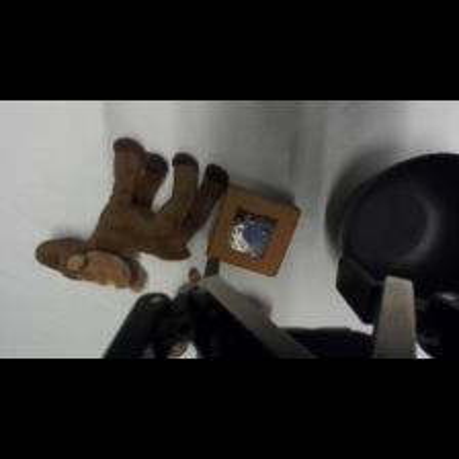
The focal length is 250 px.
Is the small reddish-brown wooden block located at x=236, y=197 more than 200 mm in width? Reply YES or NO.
NO
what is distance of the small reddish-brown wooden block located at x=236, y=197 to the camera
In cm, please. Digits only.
28
